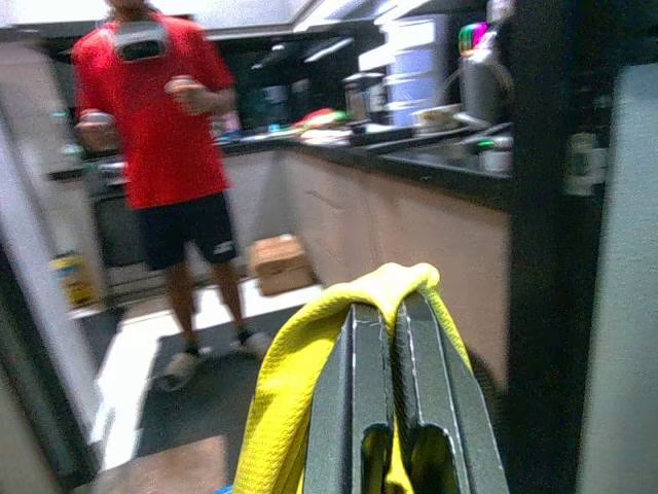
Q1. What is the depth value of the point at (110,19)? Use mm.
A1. Roughly 1257 mm.

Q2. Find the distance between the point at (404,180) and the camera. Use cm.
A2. Roughly 97.6 cm.

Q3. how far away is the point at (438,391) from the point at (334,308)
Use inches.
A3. 1.4 in or so.

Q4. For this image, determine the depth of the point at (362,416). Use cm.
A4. Around 6.8 cm.

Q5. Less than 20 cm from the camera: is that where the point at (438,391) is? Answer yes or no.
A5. yes

